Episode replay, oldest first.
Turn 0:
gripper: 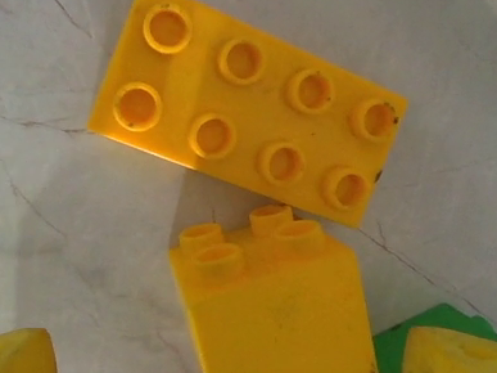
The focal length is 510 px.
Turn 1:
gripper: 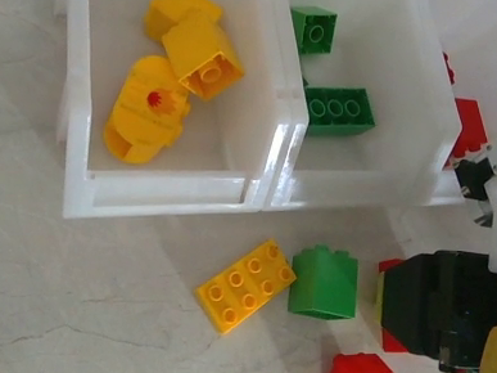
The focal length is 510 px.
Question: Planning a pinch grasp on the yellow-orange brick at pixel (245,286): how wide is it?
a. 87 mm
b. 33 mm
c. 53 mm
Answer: b

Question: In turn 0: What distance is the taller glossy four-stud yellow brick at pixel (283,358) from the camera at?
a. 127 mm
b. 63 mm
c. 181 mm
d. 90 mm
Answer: d

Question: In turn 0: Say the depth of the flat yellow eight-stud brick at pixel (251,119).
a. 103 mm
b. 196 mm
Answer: a

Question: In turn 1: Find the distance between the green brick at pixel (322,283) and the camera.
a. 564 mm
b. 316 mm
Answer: b

